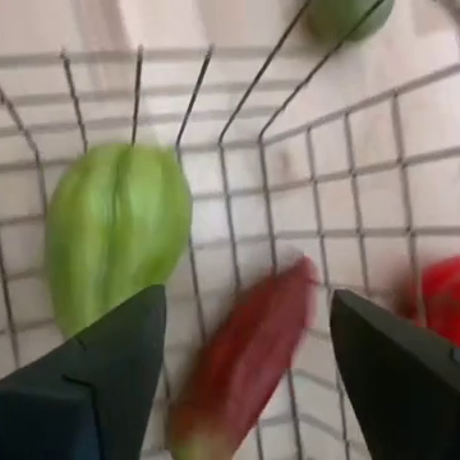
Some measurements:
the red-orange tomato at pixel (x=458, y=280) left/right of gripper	right
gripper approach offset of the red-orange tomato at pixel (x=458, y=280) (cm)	11.5
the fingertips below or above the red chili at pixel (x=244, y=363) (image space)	above
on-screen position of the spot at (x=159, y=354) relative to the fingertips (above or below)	below
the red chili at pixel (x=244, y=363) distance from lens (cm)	20.4
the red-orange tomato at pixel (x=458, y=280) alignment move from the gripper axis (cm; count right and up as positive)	[12.8, -5.3]
